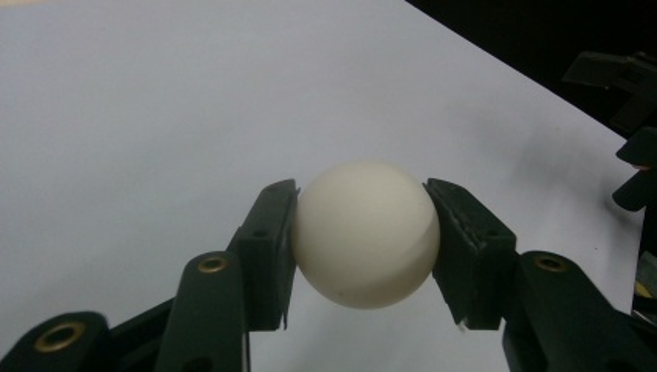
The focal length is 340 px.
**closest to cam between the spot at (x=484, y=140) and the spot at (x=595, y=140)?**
The spot at (x=484, y=140)

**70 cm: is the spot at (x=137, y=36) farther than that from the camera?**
Nope

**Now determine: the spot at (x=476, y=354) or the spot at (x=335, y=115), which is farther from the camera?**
The spot at (x=335, y=115)

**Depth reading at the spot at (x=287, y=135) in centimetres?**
Roughly 26.3 cm

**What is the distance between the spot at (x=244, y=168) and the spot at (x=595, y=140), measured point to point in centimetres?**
Roughly 42.2 cm

